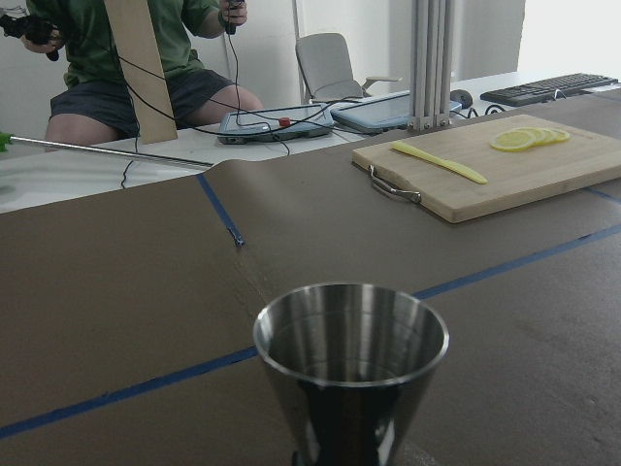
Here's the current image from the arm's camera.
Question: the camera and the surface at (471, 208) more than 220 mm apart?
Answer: Yes.

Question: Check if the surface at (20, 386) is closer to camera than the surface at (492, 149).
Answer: Yes.

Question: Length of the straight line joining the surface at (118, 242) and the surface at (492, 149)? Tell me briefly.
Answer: Just about 491 mm.

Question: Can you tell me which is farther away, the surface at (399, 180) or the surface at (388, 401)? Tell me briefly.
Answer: The surface at (399, 180) is farther.

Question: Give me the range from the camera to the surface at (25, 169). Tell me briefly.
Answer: The surface at (25, 169) sits about 1083 mm away.

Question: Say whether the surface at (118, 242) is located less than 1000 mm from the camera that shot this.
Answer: Yes.

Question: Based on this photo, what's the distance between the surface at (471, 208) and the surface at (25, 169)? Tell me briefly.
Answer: Around 1057 mm.

